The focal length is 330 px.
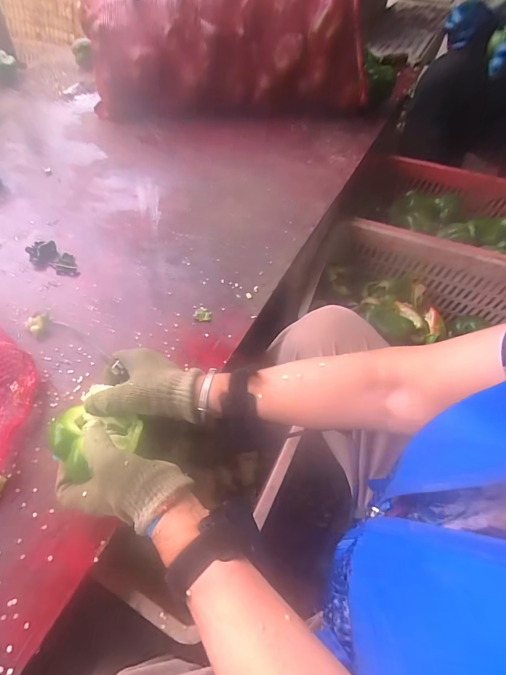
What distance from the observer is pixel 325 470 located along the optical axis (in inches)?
28.59

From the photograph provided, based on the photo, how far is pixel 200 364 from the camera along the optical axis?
0.460 metres

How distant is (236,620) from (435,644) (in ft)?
0.398

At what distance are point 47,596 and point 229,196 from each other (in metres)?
0.684

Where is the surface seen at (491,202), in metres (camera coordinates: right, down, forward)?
(0.600, -0.344, 0.993)

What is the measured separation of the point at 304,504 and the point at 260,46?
0.992 meters

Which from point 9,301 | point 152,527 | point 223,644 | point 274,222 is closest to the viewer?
point 223,644

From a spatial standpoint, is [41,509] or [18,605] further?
[41,509]

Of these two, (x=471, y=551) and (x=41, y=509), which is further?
(x=41, y=509)

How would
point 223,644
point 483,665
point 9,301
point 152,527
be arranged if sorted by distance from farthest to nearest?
point 9,301 > point 152,527 > point 223,644 > point 483,665

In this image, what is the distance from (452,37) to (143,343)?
1.181 meters

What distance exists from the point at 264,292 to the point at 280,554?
498mm

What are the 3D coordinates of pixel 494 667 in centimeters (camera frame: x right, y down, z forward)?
(9.0, 12.7, 13.5)

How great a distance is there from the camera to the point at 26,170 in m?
0.684

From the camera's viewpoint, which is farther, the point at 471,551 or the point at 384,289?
the point at 384,289

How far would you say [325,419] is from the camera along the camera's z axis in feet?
1.068

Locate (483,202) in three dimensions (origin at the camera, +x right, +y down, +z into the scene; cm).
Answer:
(58.0, -34.5, 99.5)

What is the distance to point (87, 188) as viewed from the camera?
0.666 meters

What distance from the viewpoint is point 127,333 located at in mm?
471

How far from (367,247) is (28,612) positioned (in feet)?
2.846

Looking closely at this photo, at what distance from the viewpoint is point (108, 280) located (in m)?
0.527

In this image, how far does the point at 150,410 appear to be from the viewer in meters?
0.337

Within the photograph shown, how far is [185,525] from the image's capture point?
25.6cm
